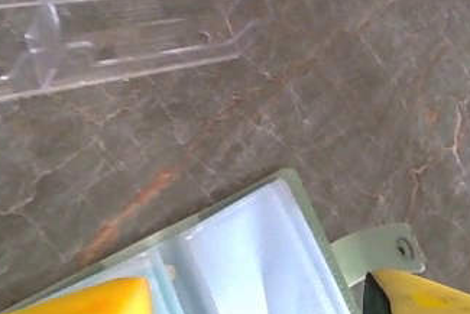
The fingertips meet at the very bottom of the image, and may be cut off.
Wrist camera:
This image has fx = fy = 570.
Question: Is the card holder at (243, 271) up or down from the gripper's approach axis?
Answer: down

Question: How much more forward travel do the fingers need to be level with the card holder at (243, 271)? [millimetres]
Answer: 99 millimetres

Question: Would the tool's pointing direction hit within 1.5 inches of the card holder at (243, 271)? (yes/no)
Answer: no

